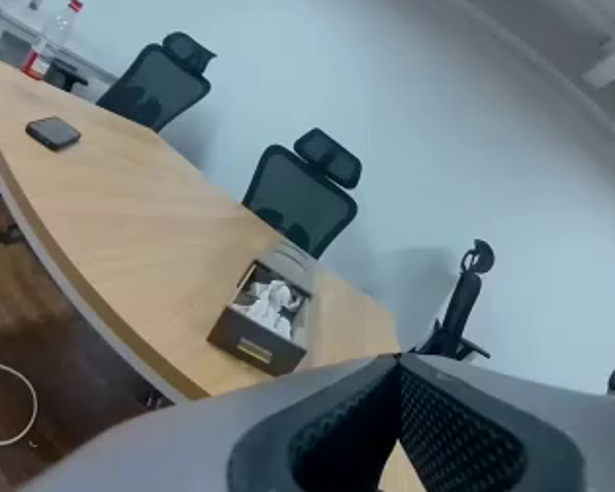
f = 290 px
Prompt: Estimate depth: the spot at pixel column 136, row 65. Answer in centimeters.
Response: 146.3 centimeters

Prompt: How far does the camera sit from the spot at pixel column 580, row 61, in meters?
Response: 1.237 meters

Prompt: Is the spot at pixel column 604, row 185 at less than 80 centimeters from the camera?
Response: No

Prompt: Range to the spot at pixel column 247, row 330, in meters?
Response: 0.351 meters

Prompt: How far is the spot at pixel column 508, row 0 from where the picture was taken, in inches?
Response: 51.7 inches

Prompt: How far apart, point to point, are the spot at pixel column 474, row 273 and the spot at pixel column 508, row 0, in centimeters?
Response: 192.4 centimeters

